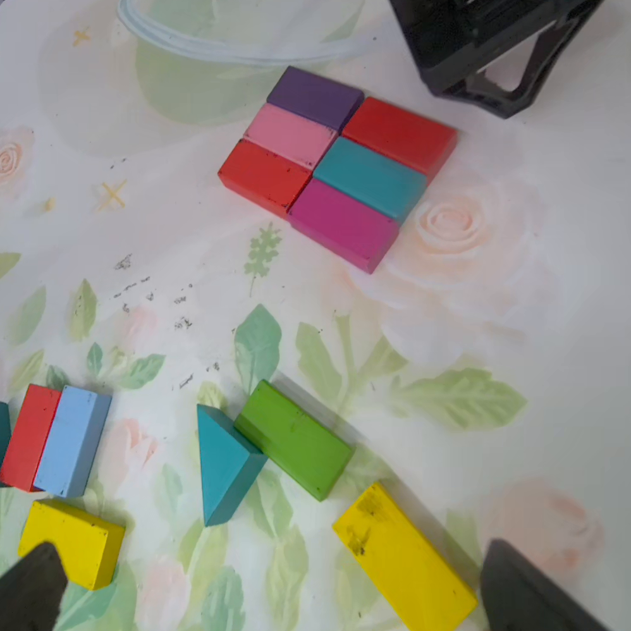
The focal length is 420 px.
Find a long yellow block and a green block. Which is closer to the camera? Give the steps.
Long yellow block: at (422, 586), depth ≈ 18.6 cm
Green block: at (291, 438), depth ≈ 22.2 cm
Compare the depths: 18.6 < 22.2
Answer: long yellow block
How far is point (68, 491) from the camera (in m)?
0.257
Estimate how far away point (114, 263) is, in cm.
31.1
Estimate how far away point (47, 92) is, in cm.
39.4
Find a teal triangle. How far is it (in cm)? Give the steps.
Location: (232, 459)
Opposite edges: (200, 465), (265, 461)
Size in the image = sqrt((265 - 200)^2 + (465 - 461)^2) = 65 px
Real size ≈ 3.4 cm
Distance = focal length * real size / size in the image = 420 * 3.4 / 65 = 22.0 cm
